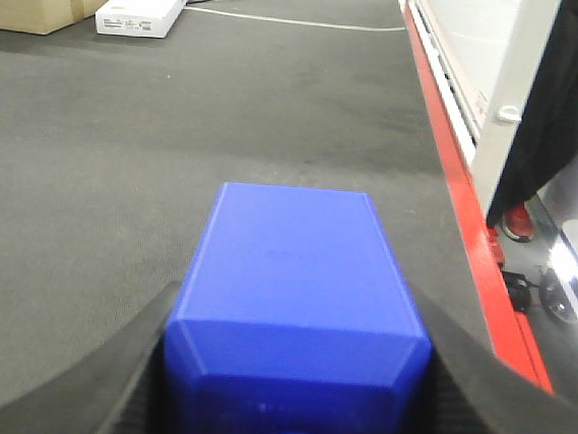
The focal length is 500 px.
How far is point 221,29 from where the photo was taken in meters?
1.154

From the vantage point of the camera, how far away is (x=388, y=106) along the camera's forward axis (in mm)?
842

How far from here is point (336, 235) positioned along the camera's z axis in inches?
4.72

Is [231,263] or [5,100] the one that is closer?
[231,263]

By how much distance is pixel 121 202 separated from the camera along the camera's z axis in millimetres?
555

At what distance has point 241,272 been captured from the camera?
0.331 feet

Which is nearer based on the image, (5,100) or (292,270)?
(292,270)

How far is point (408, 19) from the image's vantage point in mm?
1375

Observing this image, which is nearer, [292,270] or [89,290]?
[292,270]

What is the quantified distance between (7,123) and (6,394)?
460 millimetres

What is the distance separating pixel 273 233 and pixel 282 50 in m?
1.007

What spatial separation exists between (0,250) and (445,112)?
685mm

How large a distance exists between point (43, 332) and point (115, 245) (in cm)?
11.4

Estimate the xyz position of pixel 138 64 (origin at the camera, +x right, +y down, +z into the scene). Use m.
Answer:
(-0.277, -0.282, 0.923)

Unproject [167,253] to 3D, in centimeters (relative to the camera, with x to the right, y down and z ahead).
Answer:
(-11.7, 3.5, 48.9)

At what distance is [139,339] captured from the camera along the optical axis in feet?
0.306

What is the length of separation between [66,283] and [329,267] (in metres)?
0.401

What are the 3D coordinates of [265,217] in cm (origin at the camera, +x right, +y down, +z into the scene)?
(-0.6, 0.0, 12.8)

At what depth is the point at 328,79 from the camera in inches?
36.63

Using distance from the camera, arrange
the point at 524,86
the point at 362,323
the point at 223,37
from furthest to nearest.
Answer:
the point at 223,37 > the point at 524,86 > the point at 362,323

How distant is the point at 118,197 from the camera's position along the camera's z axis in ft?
1.850

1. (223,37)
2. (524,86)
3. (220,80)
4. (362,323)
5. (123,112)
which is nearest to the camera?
(362,323)

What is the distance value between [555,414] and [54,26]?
1.165 metres
